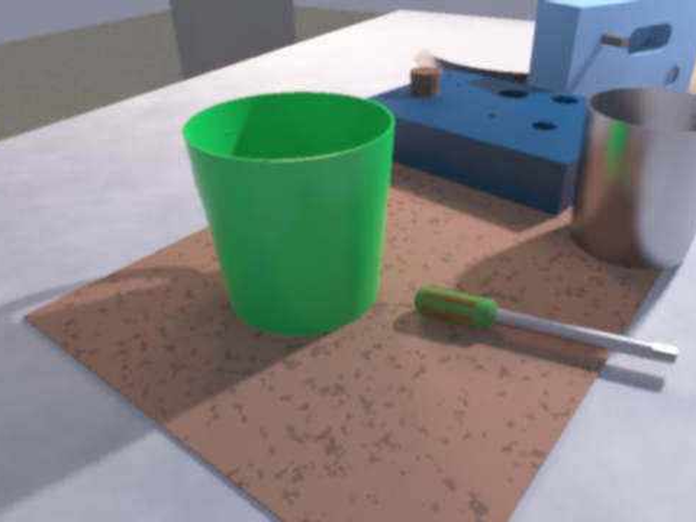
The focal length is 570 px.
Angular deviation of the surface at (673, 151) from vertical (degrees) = 1
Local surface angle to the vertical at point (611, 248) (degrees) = 6
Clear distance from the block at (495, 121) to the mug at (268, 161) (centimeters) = 12
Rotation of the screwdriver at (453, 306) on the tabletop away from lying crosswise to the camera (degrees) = 24
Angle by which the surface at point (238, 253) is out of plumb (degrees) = 5
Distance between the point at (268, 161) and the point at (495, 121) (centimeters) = 26
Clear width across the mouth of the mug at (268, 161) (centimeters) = 9
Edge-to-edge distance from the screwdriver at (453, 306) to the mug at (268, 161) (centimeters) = 2
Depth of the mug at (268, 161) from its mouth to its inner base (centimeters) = 9
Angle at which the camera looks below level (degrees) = 32
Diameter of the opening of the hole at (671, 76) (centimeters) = 2
